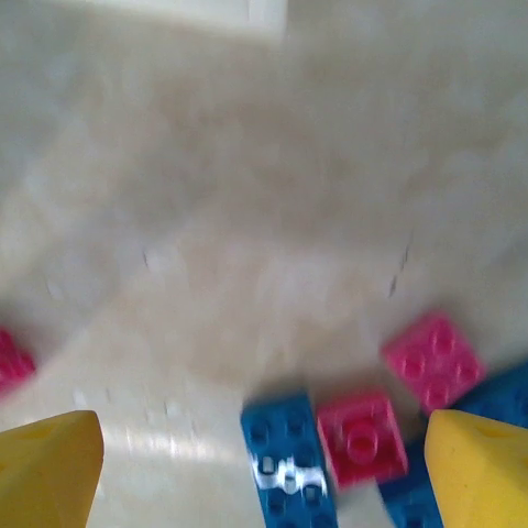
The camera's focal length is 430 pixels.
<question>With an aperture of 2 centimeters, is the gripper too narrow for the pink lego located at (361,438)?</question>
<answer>Yes.</answer>
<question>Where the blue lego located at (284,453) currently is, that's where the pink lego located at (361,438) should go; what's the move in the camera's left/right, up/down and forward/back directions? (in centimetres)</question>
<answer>Left by 3 centimeters / down by 1 centimeter / forward by 0 centimeters.</answer>
